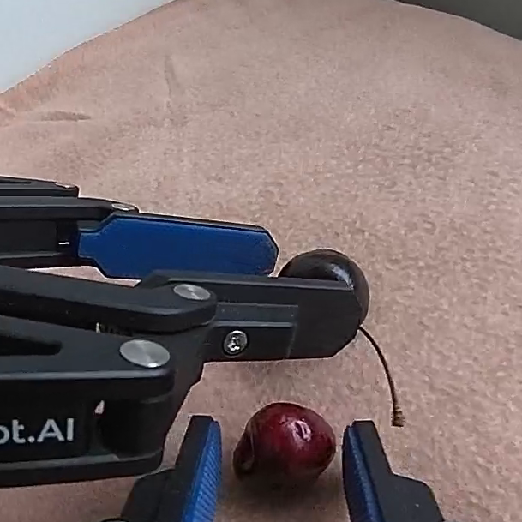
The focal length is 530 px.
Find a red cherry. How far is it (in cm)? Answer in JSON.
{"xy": [285, 438], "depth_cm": 11.9}
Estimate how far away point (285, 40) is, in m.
0.275
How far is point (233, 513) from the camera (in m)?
0.125
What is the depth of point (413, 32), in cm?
26.1
